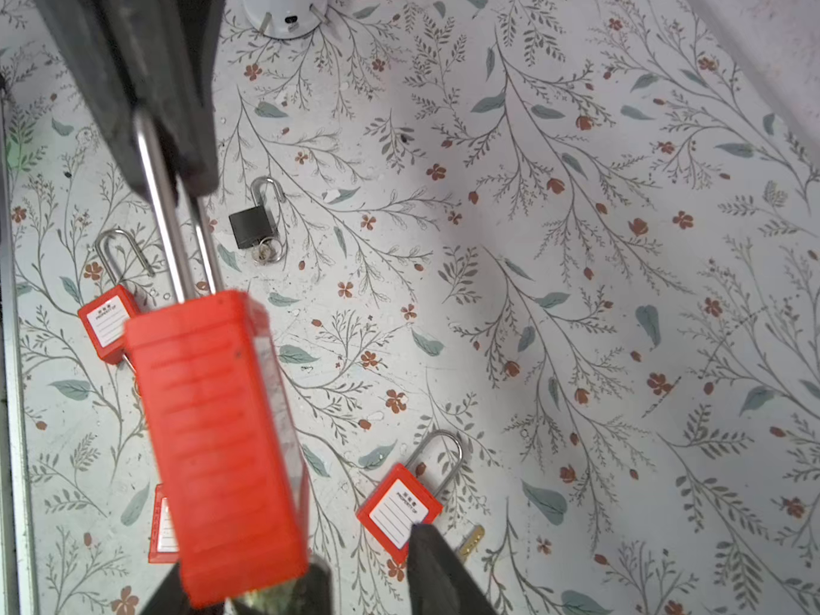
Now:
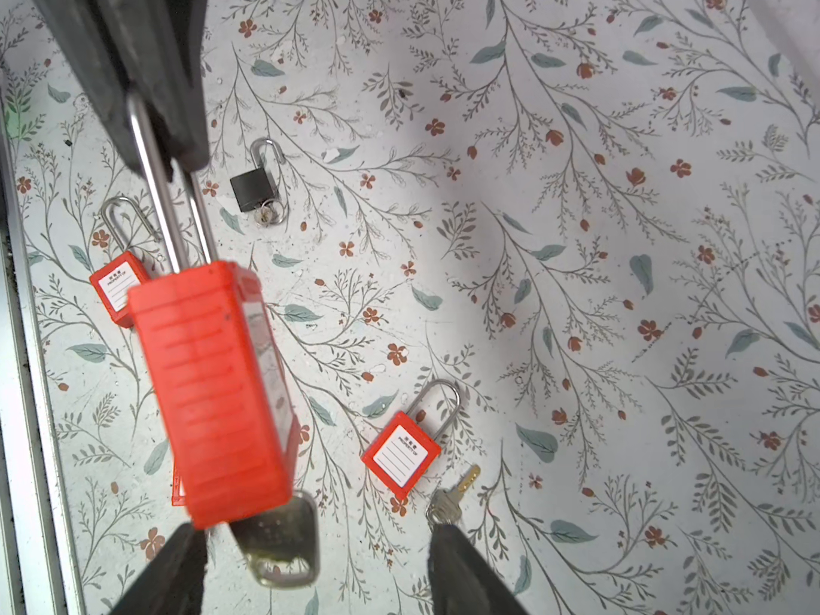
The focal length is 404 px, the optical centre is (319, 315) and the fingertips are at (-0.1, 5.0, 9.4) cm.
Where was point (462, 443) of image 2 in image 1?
[464, 500]
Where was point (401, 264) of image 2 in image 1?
[401, 307]
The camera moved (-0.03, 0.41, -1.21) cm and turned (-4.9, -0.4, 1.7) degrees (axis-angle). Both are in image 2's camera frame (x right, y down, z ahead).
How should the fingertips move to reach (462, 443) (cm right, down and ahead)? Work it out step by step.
Same point in image 1: (464, 500)
Lens distortion: small, but non-square pixels can throw off triangulation
Depth ≈ 30.7 cm
Right of the camera ≈ 10.9 cm
Down from the camera ≈ 9.1 cm
From the fingertips = (right, down, depth) - fingertips = (10.9, 9.1, 30.7) - (-0.1, 5.0, 9.4) = (11.0, 4.1, 21.3) cm
Would the fingertips close on that exact spot? no
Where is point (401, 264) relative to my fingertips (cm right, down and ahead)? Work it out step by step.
Same point in image 1: (401, 307)
Lens distortion: small
Without the rotation = (401, 307) rotated by (4.9, 0.4, -1.7) degrees = (404, 270)
Shift in y = 270 - 264 = 6 px, too small to triangulate
Depth ≈ 33.8 cm
Right of the camera ≈ 6.9 cm
Down from the camera ≈ -4.0 cm
From the fingertips = (right, down, depth) - fingertips = (6.9, -4.0, 33.8) - (-0.1, 5.0, 9.4) = (7.0, -9.0, 24.4) cm
Would the fingertips close on that exact spot? no
